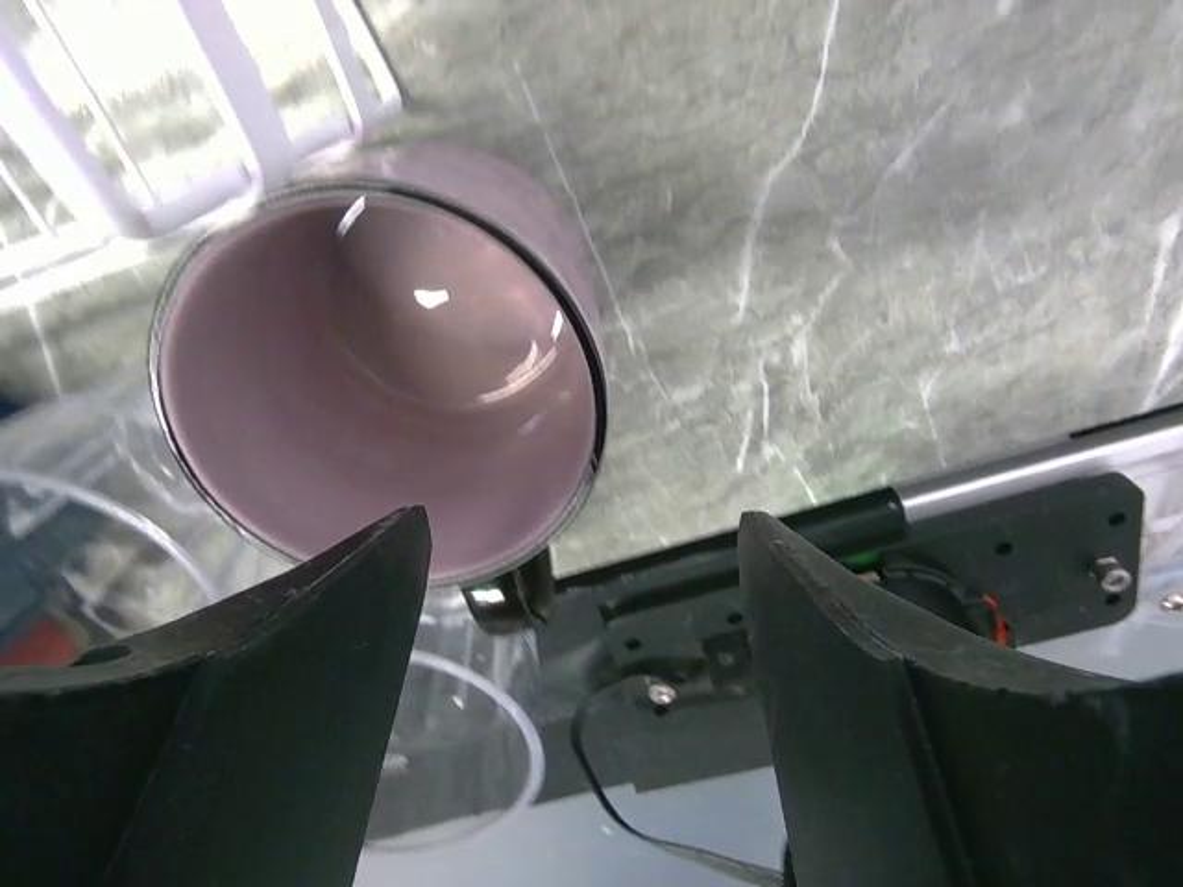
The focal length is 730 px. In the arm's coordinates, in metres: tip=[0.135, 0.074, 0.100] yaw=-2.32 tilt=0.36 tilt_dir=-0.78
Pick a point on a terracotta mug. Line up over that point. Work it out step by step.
Terracotta mug: pixel (379, 346)
Going straight down, the gripper lands at: (580, 518)
Error right in the image ≈ -0.064 m
Error up in the image ≈ 0.006 m
Image right, in the arm's axes = (cos(yaw), sin(yaw)) = (cos(-2.32), sin(-2.32)) = (-0.681, -0.732)
Image up, in the arm's axes = (-sin(yaw), cos(yaw)) = (0.732, -0.681)
Move = error right · image right + error up · image up = -0.064 · (-0.681, -0.732) + 0.006 · (0.732, -0.681) = (0.048, 0.043) m
New position = tip + move = (0.135, 0.074) + (0.048, 0.043) = (0.183, 0.117) m
Distance to move = √(0.048² + 0.043²) = 0.064 m
Lined up before moving (within 0.02 m)? 0.064 ≥ 0.02, so no
